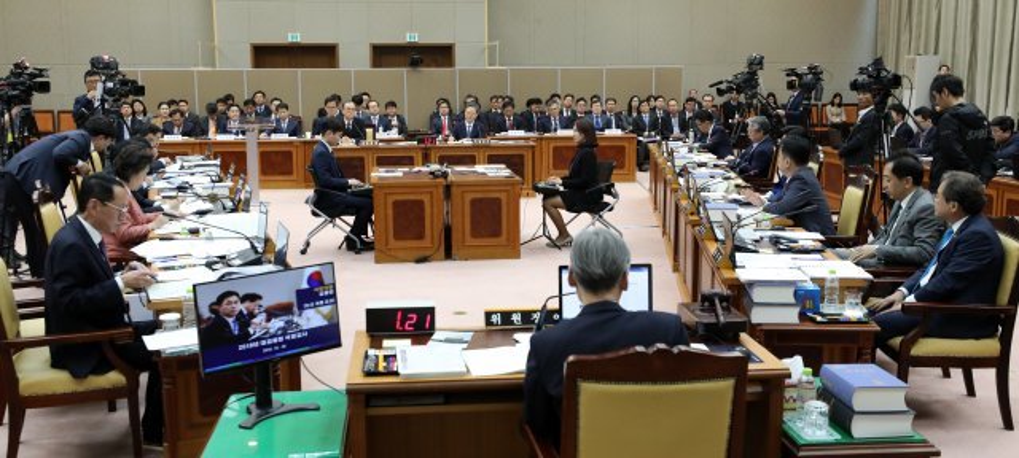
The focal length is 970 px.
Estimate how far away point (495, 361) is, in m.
2.847
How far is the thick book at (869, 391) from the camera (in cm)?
268.4
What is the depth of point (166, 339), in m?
3.340
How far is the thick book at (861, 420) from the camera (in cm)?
269.1
